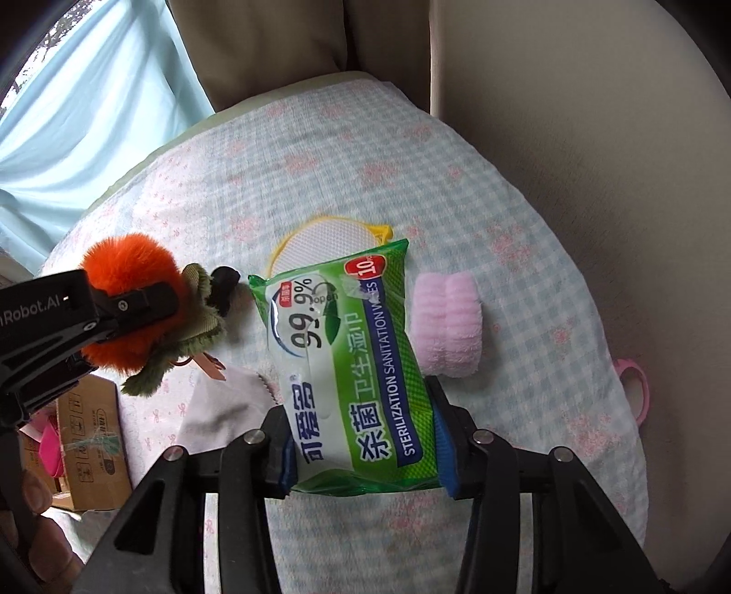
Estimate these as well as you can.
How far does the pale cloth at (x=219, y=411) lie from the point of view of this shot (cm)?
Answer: The depth is 21.7 centimeters.
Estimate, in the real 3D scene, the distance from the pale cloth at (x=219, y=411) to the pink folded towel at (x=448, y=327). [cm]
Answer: roughly 20.6 centimeters
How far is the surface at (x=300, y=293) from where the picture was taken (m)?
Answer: 0.101 meters from the camera.
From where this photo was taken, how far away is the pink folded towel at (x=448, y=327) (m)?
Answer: Roughly 0.185 meters.
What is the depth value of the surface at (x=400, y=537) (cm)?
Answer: It's roughly 16.3 centimeters from the lens.
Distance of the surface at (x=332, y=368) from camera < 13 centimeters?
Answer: Yes
